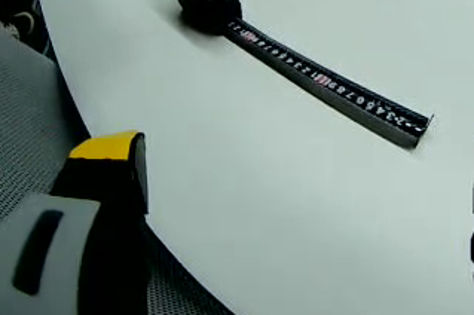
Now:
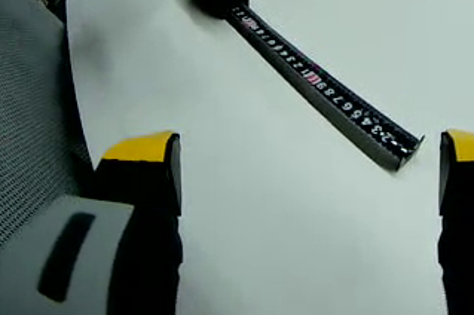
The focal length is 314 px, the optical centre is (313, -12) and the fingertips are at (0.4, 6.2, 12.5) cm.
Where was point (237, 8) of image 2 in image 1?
[232, 22]
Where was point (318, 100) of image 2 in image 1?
[332, 98]
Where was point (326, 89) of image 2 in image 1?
[337, 88]
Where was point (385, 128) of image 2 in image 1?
[398, 113]
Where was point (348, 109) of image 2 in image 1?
[361, 102]
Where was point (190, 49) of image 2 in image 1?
[195, 69]
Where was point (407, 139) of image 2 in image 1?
[419, 119]
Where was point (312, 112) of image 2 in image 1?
[327, 109]
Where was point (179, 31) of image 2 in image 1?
[176, 50]
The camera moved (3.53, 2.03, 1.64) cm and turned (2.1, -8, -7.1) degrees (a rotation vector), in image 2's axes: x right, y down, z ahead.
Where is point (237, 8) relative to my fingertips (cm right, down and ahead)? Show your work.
In image 1: (232, 22)
Lens distortion: small
With the camera's turn undone = (232, 22) rotated by (-2.1, 8, 7.1) degrees = (273, 25)
Disparity in x = 273 − 237 = 36 px
Pixels from centre = 273 − 313 = -40 px
Depth = (focal length × move right − pixels from centre × move ahead) ÷ disparity = (314 × 3.53 − (-40) × 1.64) ÷ 36 = (1108.42 − (-65.6)) ÷ 36 = 1174.02 ÷ 36 = 32.6 cm
Right of the camera ≈ -8.1 cm
Down from the camera ≈ 2.1 cm
Offset = (right, down, depth) − fingertips = (-8.1, 2.1, 32.6) − (0.4, 6.2, 12.5) = (-8.5, -4.1, 20.1) cm
Would closing now pinch that exact spot? no
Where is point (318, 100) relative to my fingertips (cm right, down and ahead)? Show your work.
In image 1: (332, 98)
Lens distortion: small
With the camera's turn undone = (332, 98) rotated by (-2.1, 8, 7.1) degrees = (362, 117)
Disparity in x = 362 − 318 = 44 px
Pixels from centre = 362 − 313 = 49 px
Depth = (focal length × move right − pixels from centre × move ahead) ÷ disparity = (314 × 3.53 − 49 × 1.64) ÷ 44 = (1108.42 − 80.36) ÷ 44 = 1028.06 ÷ 44 = 23.4 cm
Right of the camera ≈ 0.4 cm
Down from the camera ≈ 8.7 cm
Offset = (right, down, depth) − fingertips = (0.4, 8.7, 23.4) − (0.4, 6.2, 12.5) = (0.0, 2.5, 10.9) cm
Would closing now pinch that exact spot? no
